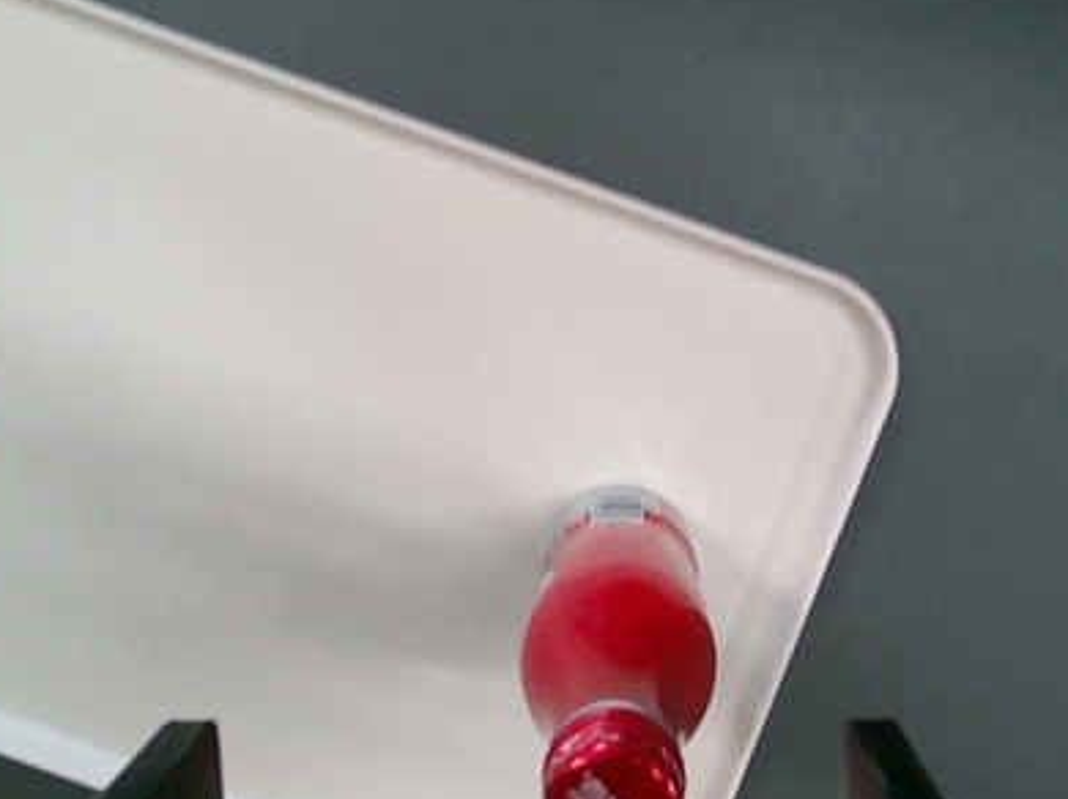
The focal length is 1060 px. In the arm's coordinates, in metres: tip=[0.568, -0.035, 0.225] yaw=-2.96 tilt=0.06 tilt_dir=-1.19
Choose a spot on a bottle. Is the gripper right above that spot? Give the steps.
Bottle: pixel (620, 677)
Going straight down, the gripper lands at: (570, 482)
Error right in the image ≈ 0.015 m
Error up in the image ≈ -0.018 m
Image right, in the arm's axes = (cos(yaw), sin(yaw)) = (cos(-2.96), sin(-2.96)) = (-0.984, -0.181)
Image up, in the arm's axes = (-sin(yaw), cos(yaw)) = (0.181, -0.984)
Move = error right × image right + error up × image up = 0.015 × (-0.984, -0.181) + (-0.018) × (0.181, -0.984) = (-0.018, 0.015) m
Target = tip + move = (0.568, -0.035) + (-0.018, 0.015) = (0.550, -0.020) m
Distance to move = √((-0.018)² + 0.015²) = 0.023 m
Lined up (within 0.02 m)? 0.023 ≥ 0.02, so no
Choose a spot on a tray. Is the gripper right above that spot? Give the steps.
Tray: pixel (110, 430)
Going straight down, the gripper lands at: (570, 482)
Error right in the image ≈ -0.162 m
Error up in the image ≈ 0.022 m
Image right, in the arm's axes = (cos(yaw), sin(yaw)) = (cos(-2.96), sin(-2.96)) = (-0.984, -0.181)
Image up, in the arm's axes = (-sin(yaw), cos(yaw)) = (0.181, -0.984)
Move = error right × image right + error up × image up = -0.162 × (-0.984, -0.181) + 0.022 × (0.181, -0.984) = (0.163, 0.008) m
Target = tip + move = (0.568, -0.035) + (0.163, 0.008) = (0.731, -0.027) m
Distance to move = √(0.163² + 0.008²) = 0.163 m
Lined up (within 0.02 m)? 0.163 ≥ 0.02, so no
